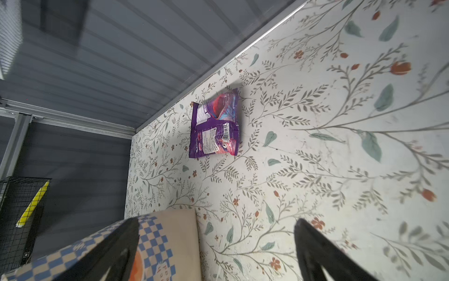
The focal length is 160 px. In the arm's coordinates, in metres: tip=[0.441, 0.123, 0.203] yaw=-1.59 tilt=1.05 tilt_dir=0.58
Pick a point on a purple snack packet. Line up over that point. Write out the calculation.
Purple snack packet: pixel (214, 131)
Going straight down, the gripper lands at: (306, 207)
Offset right in the image ≈ -0.144 m
Offset up in the image ≈ 0.135 m
Image right, in the arm's axes = (cos(yaw), sin(yaw)) = (cos(-1.59), sin(-1.59)) = (-0.019, -1.000)
Image up, in the arm's axes = (-sin(yaw), cos(yaw)) = (1.000, -0.019)
Move = offset right × image right + offset up × image up = -0.144 × (-0.019, -1.000) + 0.135 × (1.000, -0.019) = (0.138, 0.141) m
Goal = tip + move = (0.441, 0.123) + (0.138, 0.141) = (0.579, 0.264) m
Distance to move = √(0.138² + 0.141²) = 0.197 m
Lined up already (within 0.02 m)? 0.197 ≥ 0.02, so no
